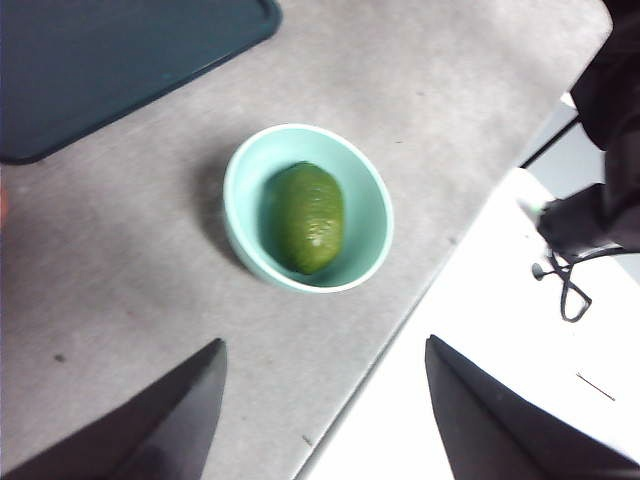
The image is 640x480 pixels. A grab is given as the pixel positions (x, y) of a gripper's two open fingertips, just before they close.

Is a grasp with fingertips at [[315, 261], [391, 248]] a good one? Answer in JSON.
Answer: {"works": false, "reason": "off_balance"}

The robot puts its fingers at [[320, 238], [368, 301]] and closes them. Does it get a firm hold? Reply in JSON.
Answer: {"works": true}

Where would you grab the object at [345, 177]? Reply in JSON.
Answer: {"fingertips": [[325, 220], [385, 288]]}

